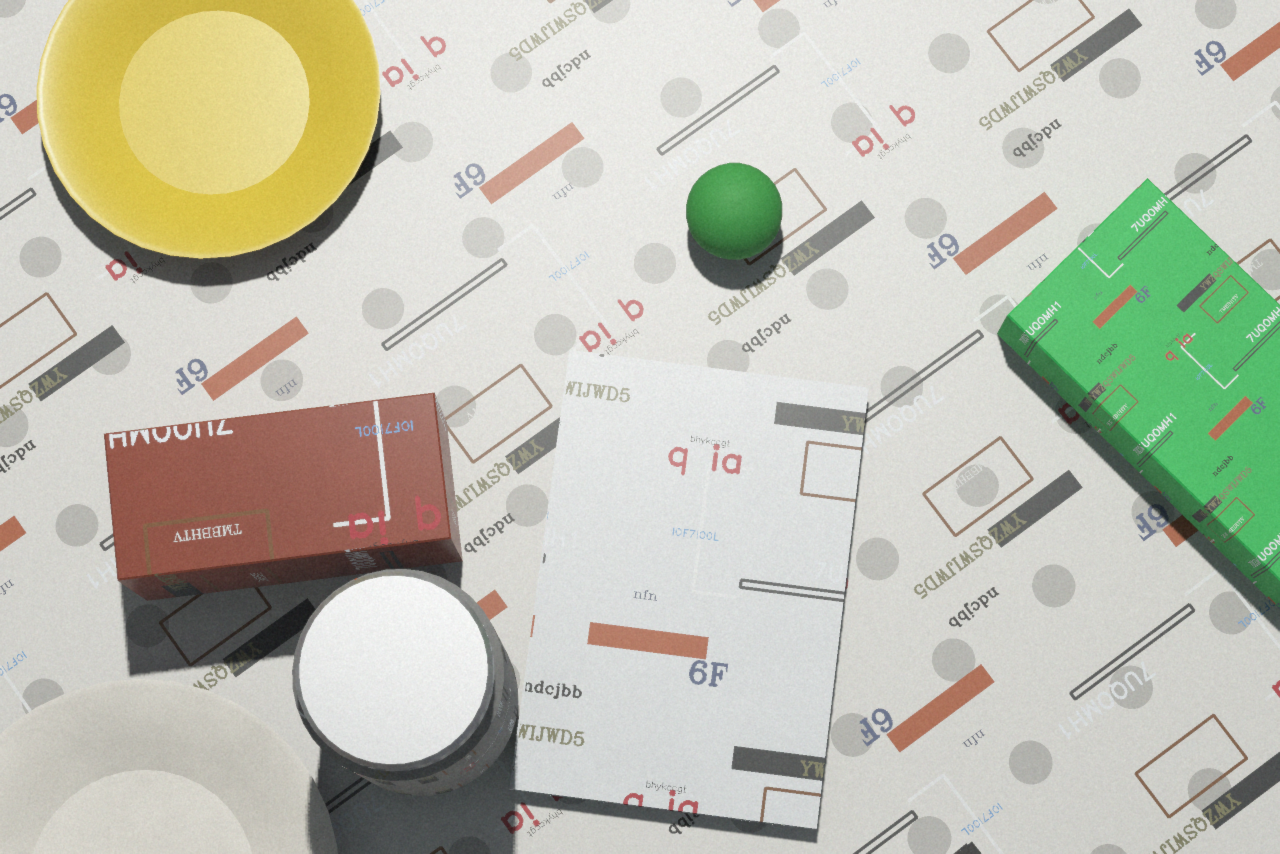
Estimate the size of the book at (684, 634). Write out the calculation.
True span ~ 19.4 cm
Opposite edges: (662, 809), (718, 369)
Apparent span = sqrt((718 - 662)**2 + (809 - 369)**2) = 444 px
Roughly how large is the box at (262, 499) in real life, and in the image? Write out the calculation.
True span ~ 14.2 cm
Opposite edges: (112, 518), (452, 476)
Apparent span = sqrt((452 - 112)**2 + (518 - 476)**2) = 343 px
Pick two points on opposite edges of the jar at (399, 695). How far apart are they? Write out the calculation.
True span ~ 8.3 cm
Opposite edges: (357, 774), (458, 588)
Apparent span = sqrt((458 - 357)**2 + (774 - 588)**2) = 212 px
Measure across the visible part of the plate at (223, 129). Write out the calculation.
True span ~ 14.8 cm
Opposite edges: (40, 129), (374, 129)
Apparent span = 374 - 40 = 334 px
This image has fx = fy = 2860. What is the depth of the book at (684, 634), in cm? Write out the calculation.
Distance from the camera = focal length * true span / apparent span = 2860 * 19.4 / 444 = 125.0 cm
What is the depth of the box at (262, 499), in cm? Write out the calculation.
Distance from the camera = focal length * true span / apparent span = 2860 * 14.2 / 343 = 118.4 cm
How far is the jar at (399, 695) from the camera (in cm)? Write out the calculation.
Distance from the camera = focal length * true span / apparent span = 2860 * 8.3 / 212 = 112.0 cm
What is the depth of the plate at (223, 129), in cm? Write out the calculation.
Distance from the camera = focal length * true span / apparent span = 2860 * 14.8 / 334 = 126.7 cm
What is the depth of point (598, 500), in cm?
125.0
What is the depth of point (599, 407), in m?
1.257
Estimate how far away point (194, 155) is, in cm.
128.6
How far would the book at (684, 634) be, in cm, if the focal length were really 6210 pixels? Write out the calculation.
Distance from the camera = focal length * true span / apparent span = 6210 * 19.4 / 444 = 271.3 cm
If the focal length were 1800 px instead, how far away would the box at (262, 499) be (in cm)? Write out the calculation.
Distance from the camera = focal length * true span / apparent span = 1800 * 14.2 / 343 = 74.5 cm
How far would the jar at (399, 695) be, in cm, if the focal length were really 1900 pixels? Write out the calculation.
Distance from the camera = focal length * true span / apparent span = 1900 * 8.3 / 212 = 74.4 cm
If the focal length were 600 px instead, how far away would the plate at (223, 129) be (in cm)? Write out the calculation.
Distance from the camera = focal length * true span / apparent span = 600 * 14.8 / 334 = 26.6 cm
